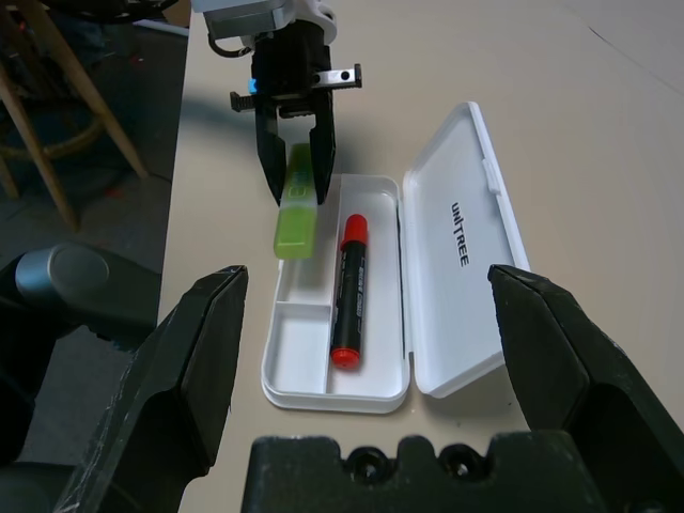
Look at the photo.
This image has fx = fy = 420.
please estimate depth for the surface at (376, 201) 34.8 cm
What's the distance to the surface at (199, 271) from the camera position? 30.1 cm
distance from camera to the surface at (84, 86)? 131.0 cm
